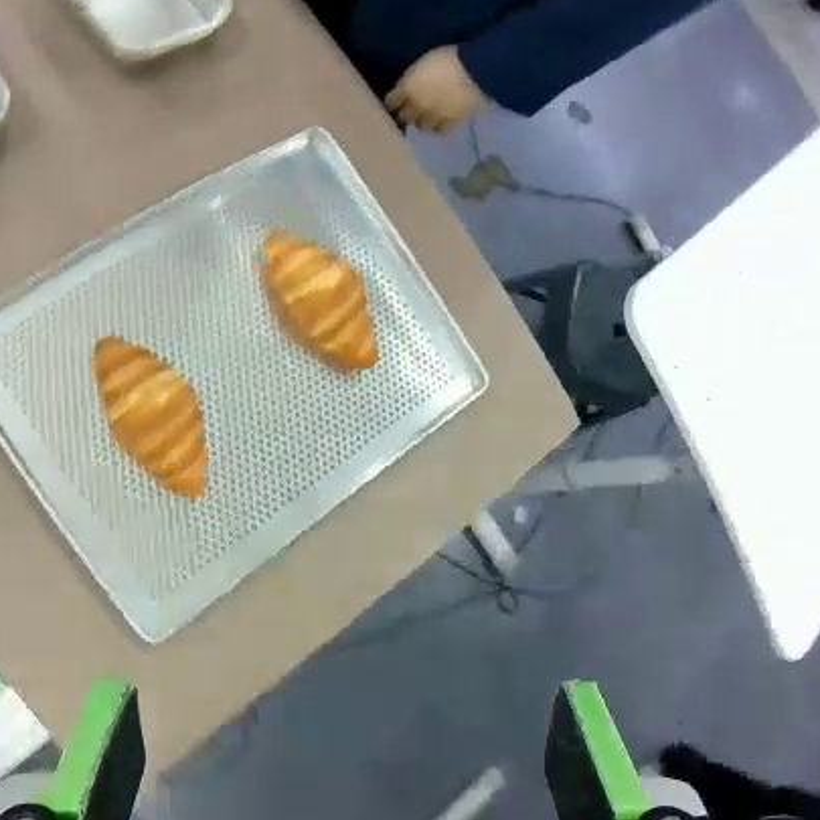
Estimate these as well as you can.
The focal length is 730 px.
(1) The croissant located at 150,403 is bigger than the perforated metal tray located at 302,434 in real life: true or false?
Solution: False.
(2) Compared with the croissant, is the perforated metal tray located at 302,434 the object that calls for a wider grip from the robot hand?
Solution: Yes.
